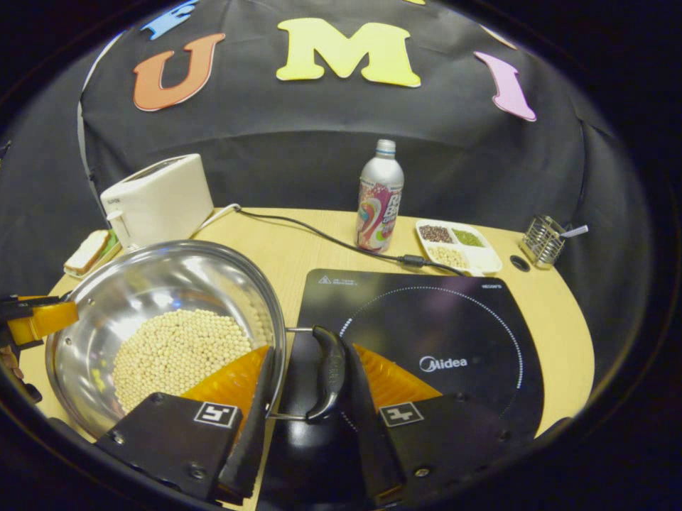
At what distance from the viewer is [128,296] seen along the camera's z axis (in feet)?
0.580

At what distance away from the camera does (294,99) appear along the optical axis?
41.3 centimetres

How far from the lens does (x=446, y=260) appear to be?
0.368 meters

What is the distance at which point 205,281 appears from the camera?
205 mm

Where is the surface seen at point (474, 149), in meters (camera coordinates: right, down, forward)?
(0.389, -0.331, 0.486)

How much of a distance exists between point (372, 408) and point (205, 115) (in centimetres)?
67.3

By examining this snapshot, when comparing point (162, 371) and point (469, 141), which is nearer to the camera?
point (162, 371)

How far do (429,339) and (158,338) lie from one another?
0.282 metres

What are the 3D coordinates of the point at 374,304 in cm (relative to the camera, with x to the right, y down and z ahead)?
(3.8, 6.0, 24.2)

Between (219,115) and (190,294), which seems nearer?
(190,294)

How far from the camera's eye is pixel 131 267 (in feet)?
0.610

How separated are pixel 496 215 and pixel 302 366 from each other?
2.443 ft

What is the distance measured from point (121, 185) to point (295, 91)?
44.4cm

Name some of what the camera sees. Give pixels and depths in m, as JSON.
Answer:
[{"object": "induction cooktop", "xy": [440, 341], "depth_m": 0.203}]

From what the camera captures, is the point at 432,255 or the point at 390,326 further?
the point at 432,255

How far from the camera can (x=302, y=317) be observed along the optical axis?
0.724 ft

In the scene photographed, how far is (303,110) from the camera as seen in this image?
0.438 meters

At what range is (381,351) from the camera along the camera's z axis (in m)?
0.192
